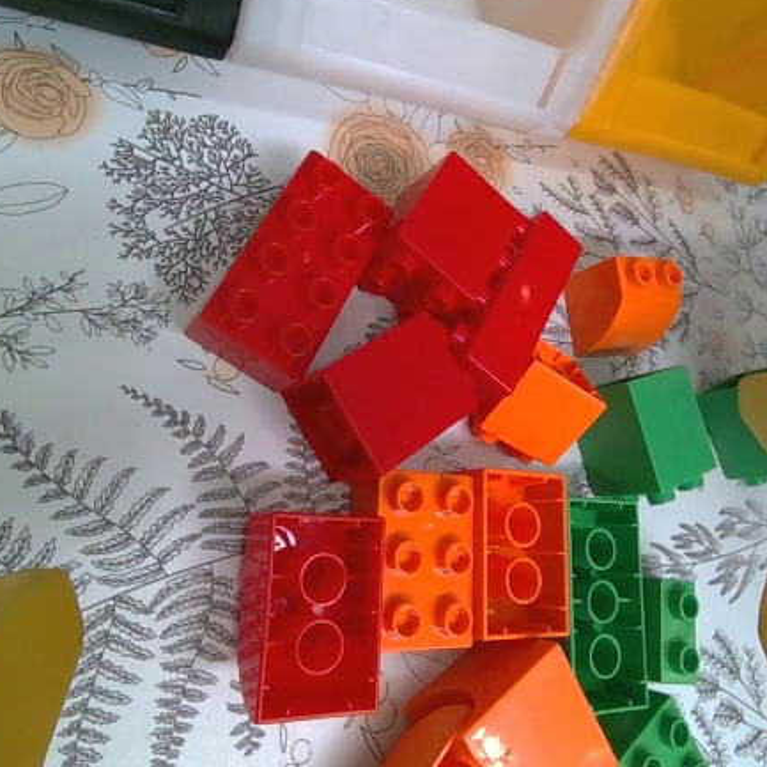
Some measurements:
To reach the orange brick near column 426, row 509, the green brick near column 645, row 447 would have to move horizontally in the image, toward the left.
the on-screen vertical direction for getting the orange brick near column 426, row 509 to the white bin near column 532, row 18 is up
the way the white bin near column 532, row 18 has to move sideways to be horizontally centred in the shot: left.
